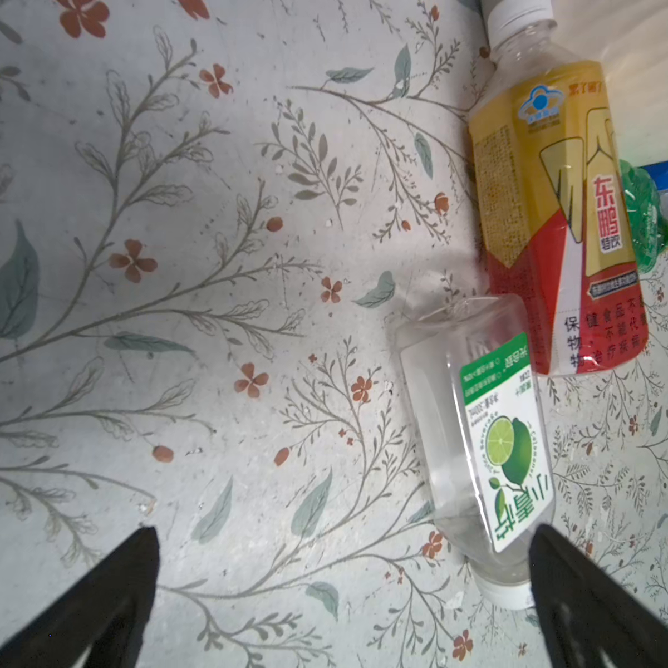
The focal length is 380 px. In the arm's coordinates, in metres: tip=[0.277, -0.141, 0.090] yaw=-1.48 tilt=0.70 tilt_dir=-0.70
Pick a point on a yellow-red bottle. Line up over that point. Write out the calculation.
Yellow-red bottle: pixel (559, 231)
Spot straight below the gripper: (244, 462)
Error right in the image ≈ 0.137 m
Error up in the image ≈ 0.097 m
Image right, in the arm's axes = (cos(yaw), sin(yaw)) = (cos(-1.48), sin(-1.48)) = (0.091, -0.996)
Image up, in the arm's axes = (-sin(yaw), cos(yaw)) = (0.996, 0.091)
Move = error right · image right + error up · image up = 0.137 · (0.091, -0.996) + 0.097 · (0.996, 0.091) = (0.109, -0.128) m
Target = tip + move = (0.277, -0.141) + (0.109, -0.128) = (0.386, -0.269) m
Distance to move = √(0.109² + (-0.128)²) = 0.168 m
Lined up to begin with (within 0.02 m)? 0.168 ≥ 0.02, so no
